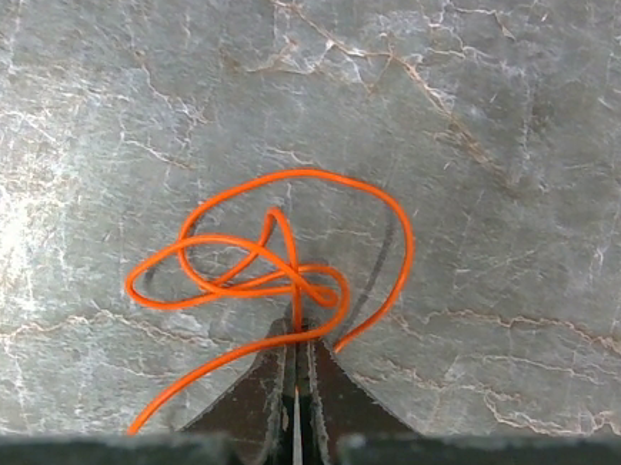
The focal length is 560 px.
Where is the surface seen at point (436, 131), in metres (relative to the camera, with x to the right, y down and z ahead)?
(0.034, -0.027, 0.155)

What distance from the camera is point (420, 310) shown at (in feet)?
0.52

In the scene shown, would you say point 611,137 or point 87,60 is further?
point 611,137

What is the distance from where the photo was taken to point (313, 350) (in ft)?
0.42

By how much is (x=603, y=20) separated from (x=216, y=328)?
13.8 cm

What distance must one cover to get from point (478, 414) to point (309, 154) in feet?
0.30

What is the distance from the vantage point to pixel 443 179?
0.16 m

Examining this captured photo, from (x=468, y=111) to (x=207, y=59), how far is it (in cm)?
7.2

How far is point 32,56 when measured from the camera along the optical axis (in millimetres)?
139

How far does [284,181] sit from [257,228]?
0.57 inches

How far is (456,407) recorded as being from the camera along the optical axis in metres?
0.16

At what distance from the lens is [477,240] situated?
160mm

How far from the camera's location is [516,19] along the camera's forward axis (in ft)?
0.51

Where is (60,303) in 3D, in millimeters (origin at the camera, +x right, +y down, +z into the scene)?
(-66, 19, 146)

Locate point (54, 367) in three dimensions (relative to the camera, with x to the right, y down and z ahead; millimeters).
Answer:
(-69, 36, 147)

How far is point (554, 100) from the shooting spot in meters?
0.16

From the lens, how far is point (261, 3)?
14.6 centimetres

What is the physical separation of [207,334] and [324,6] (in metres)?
0.09
